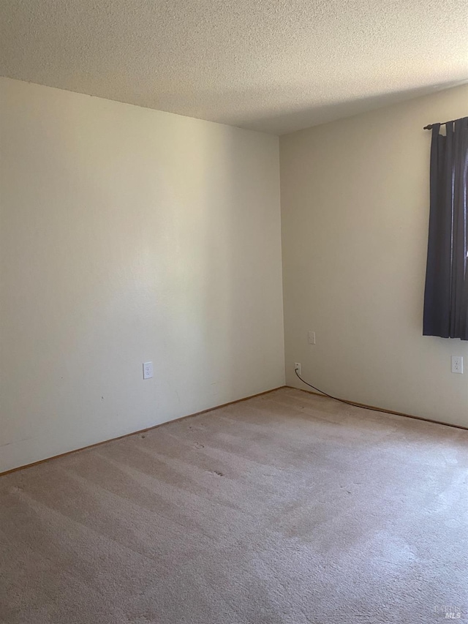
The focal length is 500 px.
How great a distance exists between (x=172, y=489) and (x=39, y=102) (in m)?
2.37

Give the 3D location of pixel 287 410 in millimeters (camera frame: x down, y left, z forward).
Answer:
(778, -427, 4004)

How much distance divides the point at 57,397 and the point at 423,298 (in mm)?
2586

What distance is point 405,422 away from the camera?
364 centimetres

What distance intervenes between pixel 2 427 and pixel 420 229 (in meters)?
3.03

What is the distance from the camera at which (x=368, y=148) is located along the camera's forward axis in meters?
3.84

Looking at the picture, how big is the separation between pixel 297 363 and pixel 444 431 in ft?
4.79

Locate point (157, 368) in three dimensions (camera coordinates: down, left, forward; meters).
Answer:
(0.41, 0.56, 3.70)

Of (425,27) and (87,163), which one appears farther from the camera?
(87,163)

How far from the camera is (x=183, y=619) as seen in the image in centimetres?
172

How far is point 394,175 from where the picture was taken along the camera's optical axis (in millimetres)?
3703

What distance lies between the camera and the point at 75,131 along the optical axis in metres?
3.18

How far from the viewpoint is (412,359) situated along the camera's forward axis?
3.73 meters

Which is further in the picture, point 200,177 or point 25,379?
point 200,177

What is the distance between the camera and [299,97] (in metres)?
3.41

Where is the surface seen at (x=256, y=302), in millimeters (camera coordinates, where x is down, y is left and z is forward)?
(-83, -194, 4383)

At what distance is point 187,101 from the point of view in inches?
134

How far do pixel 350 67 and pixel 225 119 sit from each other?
1.25 m

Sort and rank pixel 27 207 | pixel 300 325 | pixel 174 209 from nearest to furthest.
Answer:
1. pixel 27 207
2. pixel 174 209
3. pixel 300 325

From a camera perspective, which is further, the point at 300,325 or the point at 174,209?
the point at 300,325

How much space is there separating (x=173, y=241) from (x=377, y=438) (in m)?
2.00

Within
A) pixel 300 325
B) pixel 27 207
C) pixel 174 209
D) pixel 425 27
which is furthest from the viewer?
pixel 300 325

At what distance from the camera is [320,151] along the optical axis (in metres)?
4.17
